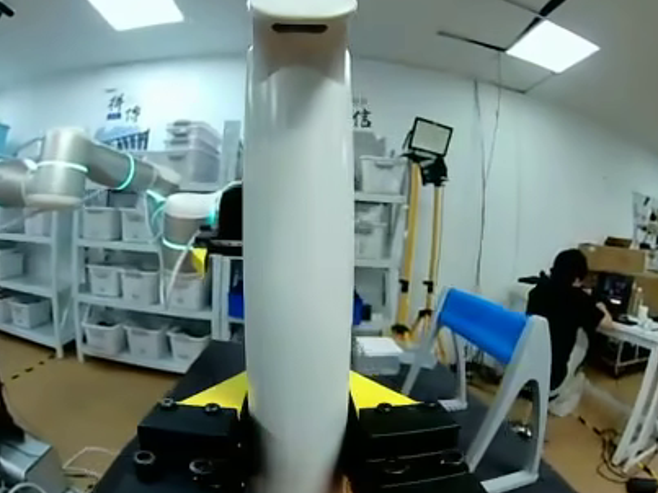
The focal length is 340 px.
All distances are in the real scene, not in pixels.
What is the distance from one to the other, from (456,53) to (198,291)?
266.2cm

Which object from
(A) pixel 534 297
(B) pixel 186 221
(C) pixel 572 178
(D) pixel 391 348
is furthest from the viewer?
(C) pixel 572 178

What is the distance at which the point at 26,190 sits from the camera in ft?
1.666

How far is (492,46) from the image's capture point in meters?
2.125

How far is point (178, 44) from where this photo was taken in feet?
7.699

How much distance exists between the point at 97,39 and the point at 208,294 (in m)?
2.360

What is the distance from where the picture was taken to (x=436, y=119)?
2.720 meters

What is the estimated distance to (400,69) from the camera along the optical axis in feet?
8.788

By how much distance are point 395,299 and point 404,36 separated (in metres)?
2.038

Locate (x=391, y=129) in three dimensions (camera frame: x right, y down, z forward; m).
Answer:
(0.519, -0.955, 2.694)

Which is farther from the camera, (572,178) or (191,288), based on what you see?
(572,178)

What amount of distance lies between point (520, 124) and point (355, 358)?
2.946m

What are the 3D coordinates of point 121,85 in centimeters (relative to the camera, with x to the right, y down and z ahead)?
(-186.9, -149.5, 249.5)

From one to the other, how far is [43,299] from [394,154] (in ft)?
11.105

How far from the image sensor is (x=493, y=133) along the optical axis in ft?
9.055

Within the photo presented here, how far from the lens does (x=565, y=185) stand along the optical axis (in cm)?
284.1

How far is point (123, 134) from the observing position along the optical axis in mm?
2514

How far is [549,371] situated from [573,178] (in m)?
3.454

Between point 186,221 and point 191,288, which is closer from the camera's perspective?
point 186,221

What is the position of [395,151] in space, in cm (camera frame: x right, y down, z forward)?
(55.1, -77.4, 270.1)

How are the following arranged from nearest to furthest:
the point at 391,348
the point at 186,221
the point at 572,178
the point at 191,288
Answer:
the point at 186,221
the point at 391,348
the point at 191,288
the point at 572,178

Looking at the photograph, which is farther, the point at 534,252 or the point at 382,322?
the point at 534,252

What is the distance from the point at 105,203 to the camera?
247.2 centimetres
